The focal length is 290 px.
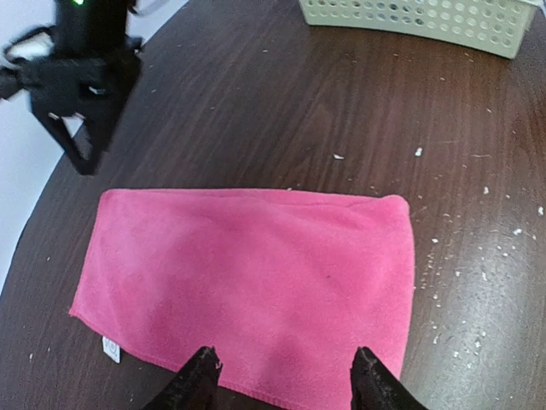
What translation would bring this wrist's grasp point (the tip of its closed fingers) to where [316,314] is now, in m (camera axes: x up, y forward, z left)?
(-0.016, 0.094, -0.024)

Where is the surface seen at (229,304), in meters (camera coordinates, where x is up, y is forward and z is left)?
(-0.066, 0.201, 0.037)

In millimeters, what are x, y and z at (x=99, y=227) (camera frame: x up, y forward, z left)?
(-15, 273, 198)

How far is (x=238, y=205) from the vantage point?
230 mm

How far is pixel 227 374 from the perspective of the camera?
0.596ft

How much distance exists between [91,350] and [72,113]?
22.6 centimetres

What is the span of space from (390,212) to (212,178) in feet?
0.526

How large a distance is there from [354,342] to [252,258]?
9.4cm

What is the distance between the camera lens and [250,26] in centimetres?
36.9

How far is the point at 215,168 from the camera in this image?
0.876ft

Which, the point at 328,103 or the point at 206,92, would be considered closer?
the point at 328,103

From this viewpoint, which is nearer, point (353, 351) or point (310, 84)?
point (353, 351)

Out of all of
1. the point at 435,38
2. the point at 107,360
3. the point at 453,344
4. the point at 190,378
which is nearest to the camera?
the point at 190,378

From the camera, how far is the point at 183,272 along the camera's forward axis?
22.2cm

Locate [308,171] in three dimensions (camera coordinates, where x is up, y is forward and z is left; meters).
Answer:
(0.035, 0.237, -0.023)

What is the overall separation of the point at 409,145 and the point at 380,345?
158mm

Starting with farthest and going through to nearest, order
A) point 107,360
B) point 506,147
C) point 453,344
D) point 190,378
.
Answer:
point 107,360 → point 506,147 → point 453,344 → point 190,378

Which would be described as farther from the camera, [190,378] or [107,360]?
[107,360]

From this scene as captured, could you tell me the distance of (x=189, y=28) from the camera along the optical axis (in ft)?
1.417

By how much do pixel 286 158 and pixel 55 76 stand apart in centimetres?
19.1

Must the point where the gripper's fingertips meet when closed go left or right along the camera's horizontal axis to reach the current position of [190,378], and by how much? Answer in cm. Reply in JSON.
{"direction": "left", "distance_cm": 2.7}

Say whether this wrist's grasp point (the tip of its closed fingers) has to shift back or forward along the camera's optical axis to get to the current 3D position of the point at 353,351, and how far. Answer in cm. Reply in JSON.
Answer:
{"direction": "forward", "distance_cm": 7.8}

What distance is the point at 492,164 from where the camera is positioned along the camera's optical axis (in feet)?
0.628

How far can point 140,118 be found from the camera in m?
0.347

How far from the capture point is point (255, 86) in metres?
0.301

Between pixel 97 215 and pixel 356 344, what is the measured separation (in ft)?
0.968

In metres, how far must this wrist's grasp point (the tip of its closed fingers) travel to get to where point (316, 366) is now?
0.095
